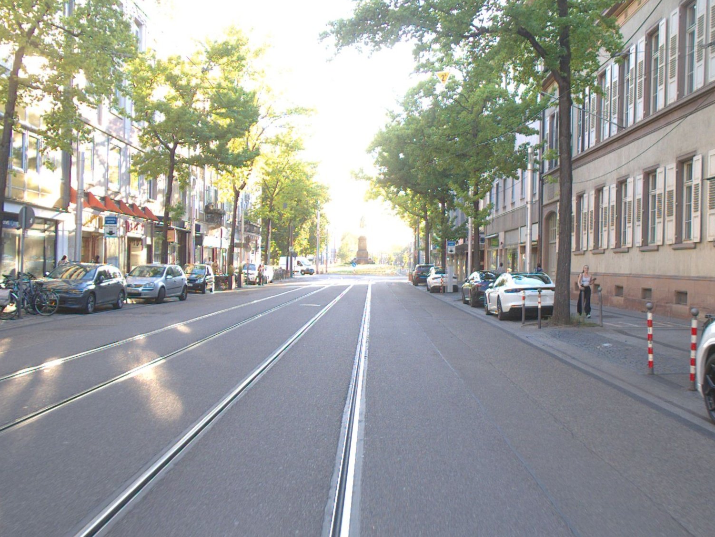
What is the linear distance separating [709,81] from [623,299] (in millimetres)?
9001

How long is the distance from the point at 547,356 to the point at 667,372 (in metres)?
2.50

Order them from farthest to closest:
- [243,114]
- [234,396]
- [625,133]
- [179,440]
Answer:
[243,114] > [625,133] > [234,396] > [179,440]

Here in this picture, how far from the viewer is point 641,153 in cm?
2622

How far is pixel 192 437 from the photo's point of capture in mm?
6906

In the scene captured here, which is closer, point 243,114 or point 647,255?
point 647,255

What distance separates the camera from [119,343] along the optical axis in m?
14.7

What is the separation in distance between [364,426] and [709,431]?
3.46 metres

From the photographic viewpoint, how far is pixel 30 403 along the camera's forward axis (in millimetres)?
8471

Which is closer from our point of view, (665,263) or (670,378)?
(670,378)

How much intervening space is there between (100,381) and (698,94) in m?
18.2

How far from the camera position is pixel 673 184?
2300cm

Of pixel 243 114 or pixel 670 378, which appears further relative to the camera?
pixel 243 114

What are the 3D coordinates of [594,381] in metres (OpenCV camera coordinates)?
(3.35, 1.52, 10.75)

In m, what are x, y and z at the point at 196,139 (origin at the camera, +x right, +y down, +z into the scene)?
(-7.23, -5.55, 35.00)

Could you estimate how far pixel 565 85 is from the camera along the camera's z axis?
20295 mm

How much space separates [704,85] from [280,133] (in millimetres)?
35099

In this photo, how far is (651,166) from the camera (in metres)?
25.2

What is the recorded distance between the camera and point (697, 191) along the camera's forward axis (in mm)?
21440

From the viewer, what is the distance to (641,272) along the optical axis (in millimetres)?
26078

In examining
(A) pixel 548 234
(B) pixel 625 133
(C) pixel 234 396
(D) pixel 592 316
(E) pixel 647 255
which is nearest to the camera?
(C) pixel 234 396

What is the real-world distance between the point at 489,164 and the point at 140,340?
2430 cm

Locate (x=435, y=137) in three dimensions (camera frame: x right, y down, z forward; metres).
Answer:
(3.89, -6.23, 38.15)
